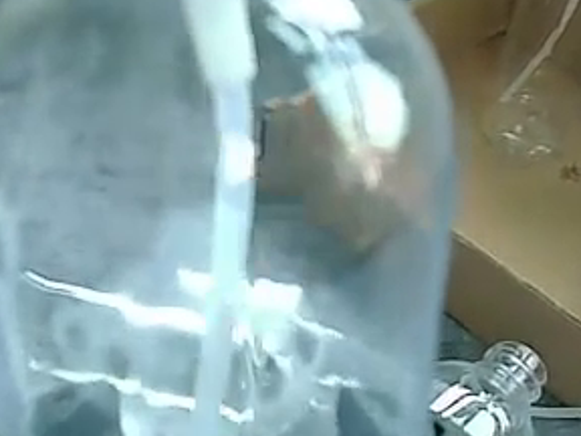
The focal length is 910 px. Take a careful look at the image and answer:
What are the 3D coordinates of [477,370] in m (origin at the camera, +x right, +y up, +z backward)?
(0.057, -0.046, -0.278)

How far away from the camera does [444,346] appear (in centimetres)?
28.9

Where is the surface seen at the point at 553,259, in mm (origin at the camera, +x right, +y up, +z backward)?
(95, -15, -333)

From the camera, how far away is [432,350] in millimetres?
286

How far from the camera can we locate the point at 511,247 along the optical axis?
0.335 meters

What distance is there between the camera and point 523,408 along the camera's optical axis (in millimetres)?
274

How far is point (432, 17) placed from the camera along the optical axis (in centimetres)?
37.3

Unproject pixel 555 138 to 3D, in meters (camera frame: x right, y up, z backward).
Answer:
(0.107, 0.032, -0.372)

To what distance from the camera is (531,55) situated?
357mm

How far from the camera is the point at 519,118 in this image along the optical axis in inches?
14.67

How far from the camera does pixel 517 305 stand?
0.276m

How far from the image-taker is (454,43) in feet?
1.300
